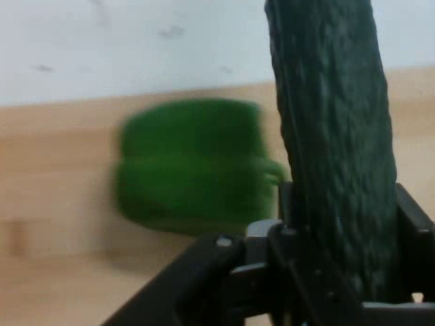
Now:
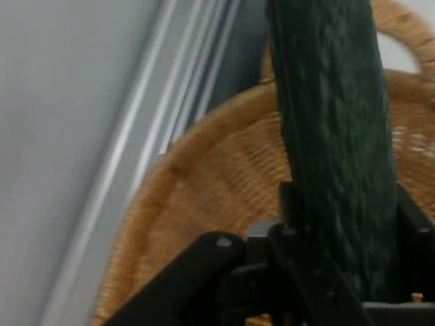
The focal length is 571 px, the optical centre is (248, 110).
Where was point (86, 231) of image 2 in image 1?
out of view
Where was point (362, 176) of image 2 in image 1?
moved
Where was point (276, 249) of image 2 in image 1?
on the gripper
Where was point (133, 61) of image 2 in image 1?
out of view
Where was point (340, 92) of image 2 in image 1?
moved
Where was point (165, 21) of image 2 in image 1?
out of view
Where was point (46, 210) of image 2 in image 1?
out of view
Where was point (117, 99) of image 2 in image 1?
out of view
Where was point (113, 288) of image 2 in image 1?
out of view
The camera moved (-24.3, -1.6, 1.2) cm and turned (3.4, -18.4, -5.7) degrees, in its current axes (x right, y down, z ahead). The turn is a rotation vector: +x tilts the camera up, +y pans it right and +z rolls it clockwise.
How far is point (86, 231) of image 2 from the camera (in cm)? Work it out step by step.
In image 1: out of view, so can't triangulate
Depth by eye ≈ 48.5 cm
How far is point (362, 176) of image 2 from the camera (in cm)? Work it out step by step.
In image 1: it moved, so can't triangulate
Depth by eye ≈ 13.8 cm
